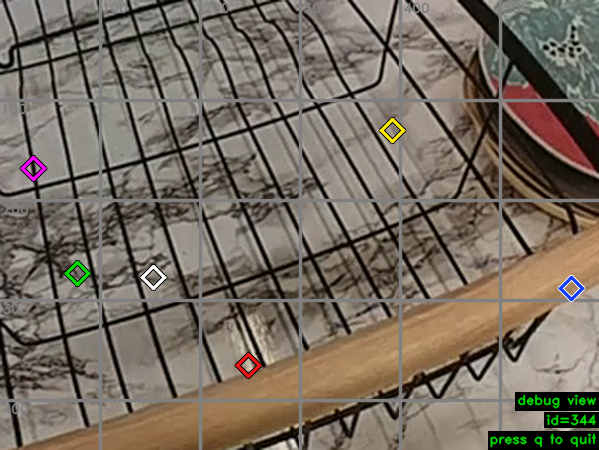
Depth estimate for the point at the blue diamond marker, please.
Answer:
19 centimeters.
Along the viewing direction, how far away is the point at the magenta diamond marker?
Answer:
45 centimeters.
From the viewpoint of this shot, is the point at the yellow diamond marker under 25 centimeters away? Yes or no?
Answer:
No.
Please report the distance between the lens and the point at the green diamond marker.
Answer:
41 centimeters.
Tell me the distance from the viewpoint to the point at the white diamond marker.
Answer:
41 centimeters.
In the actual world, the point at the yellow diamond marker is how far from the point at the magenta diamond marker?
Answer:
27 centimeters.
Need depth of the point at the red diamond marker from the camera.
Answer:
38 centimeters.
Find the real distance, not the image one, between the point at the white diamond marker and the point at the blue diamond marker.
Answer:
29 centimeters.
